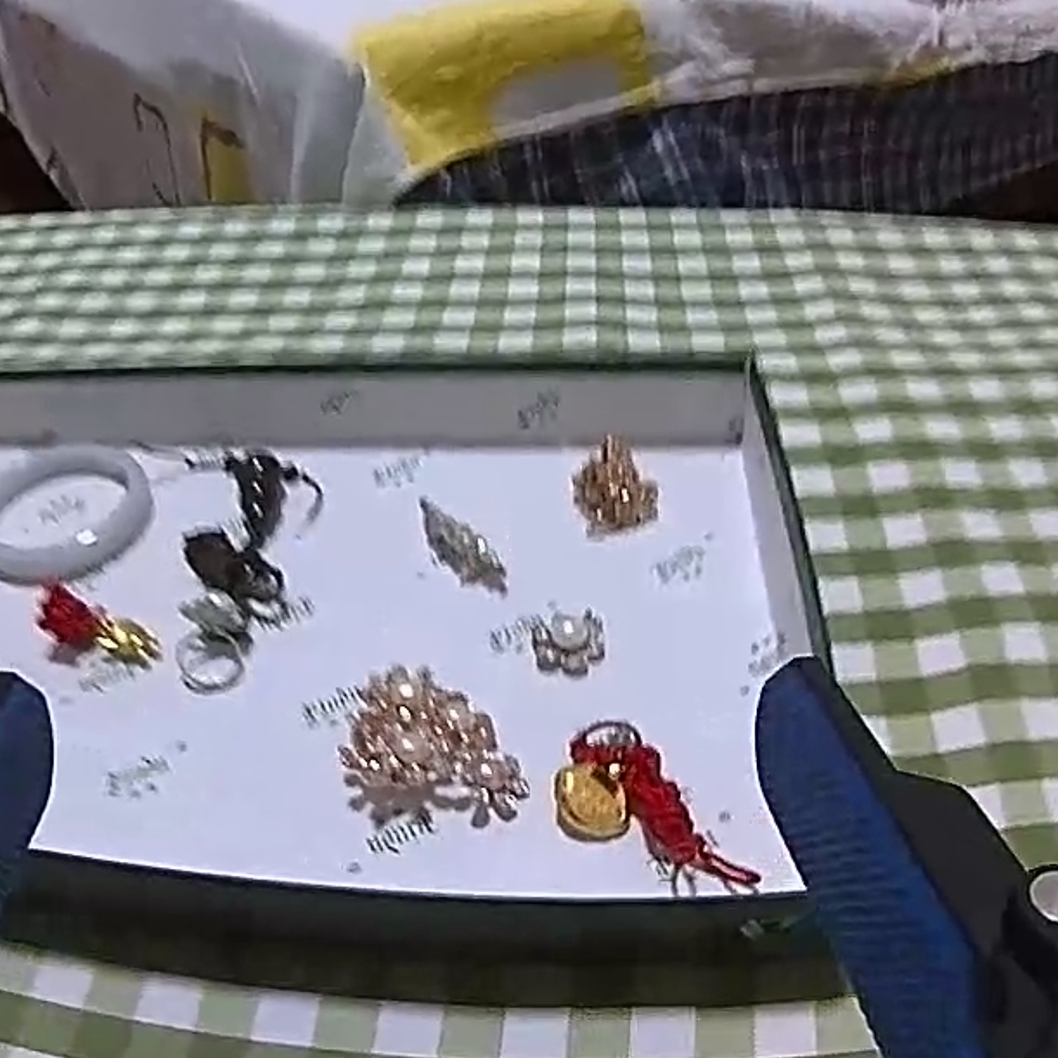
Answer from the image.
Query: If the red-tasselled gold charm at pixel column 622, row 771 is going to bump into the large pearl brooch at pixel column 428, row 745 by moving sideways, it has to move which way in the picture, left or right?
A) right
B) left
Result: B) left
Query: If the large pearl brooch at pixel column 428, row 745 were nudged slightly to the left from the camera's view, would the large pearl brooch at pixel column 428, row 745 and the red-tasselled gold charm at pixel column 622, row 771 end up further apart or closer together?
A) further apart
B) closer together
Result: A) further apart
Query: Which side of the frame, right or left, holds the tray at pixel column 321, row 909?
A) left
B) right
Result: A) left
